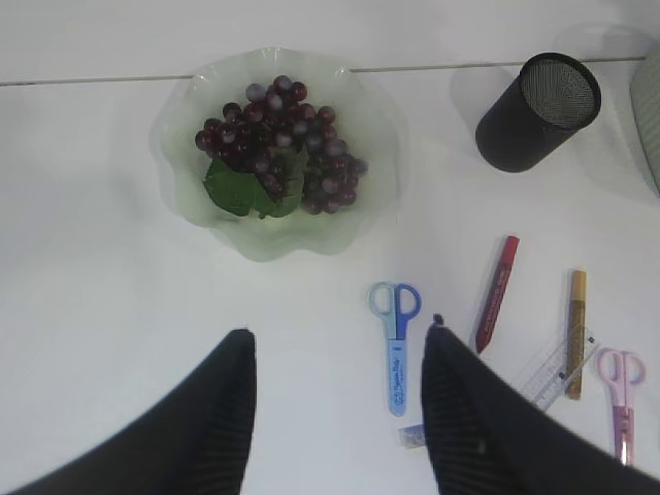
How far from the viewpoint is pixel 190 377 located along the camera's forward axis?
94 millimetres

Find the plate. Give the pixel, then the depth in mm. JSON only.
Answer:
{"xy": [187, 144], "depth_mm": 470}

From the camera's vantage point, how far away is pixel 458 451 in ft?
0.30

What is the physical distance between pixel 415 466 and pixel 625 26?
59.0 centimetres

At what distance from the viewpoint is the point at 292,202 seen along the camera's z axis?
0.48 meters

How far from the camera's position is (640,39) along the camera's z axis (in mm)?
648

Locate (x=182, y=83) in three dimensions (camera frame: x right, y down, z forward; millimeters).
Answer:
(-157, -155, 539)

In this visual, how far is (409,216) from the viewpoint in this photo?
1.751ft

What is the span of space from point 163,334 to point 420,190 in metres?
0.29

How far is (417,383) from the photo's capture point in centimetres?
48.5

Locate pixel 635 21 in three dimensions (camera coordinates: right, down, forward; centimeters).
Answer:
(39.1, -26.8, 65.4)

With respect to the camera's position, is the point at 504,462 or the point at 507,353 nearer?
the point at 504,462

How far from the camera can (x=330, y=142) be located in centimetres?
48.5

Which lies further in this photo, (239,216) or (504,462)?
(239,216)

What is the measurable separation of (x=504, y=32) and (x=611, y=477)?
0.64m

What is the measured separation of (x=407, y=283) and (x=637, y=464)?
278mm

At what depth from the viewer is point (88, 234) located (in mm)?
481

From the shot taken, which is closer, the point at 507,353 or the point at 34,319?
the point at 34,319
